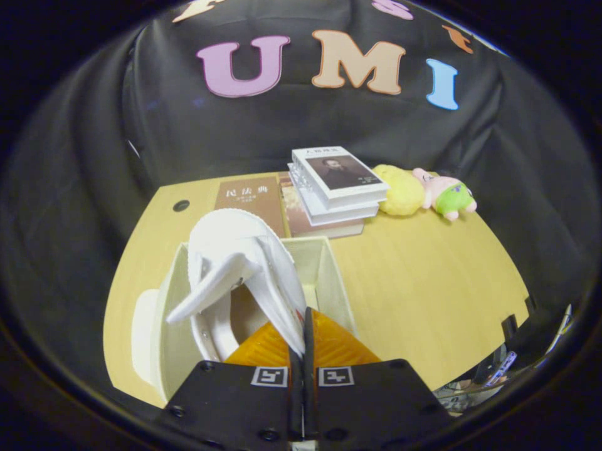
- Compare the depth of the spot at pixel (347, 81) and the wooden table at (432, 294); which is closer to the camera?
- I'd say the wooden table at (432, 294).
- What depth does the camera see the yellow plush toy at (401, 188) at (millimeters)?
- Estimated at 473 millimetres.
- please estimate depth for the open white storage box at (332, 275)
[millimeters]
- 224 millimetres from the camera.
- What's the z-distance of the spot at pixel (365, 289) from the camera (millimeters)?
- That's 370 millimetres.
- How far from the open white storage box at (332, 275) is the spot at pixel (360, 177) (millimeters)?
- It comes to 327 millimetres.
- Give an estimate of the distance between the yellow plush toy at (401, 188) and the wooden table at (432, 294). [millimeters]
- Straight line: 306 millimetres.
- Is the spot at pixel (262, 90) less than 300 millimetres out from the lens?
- no
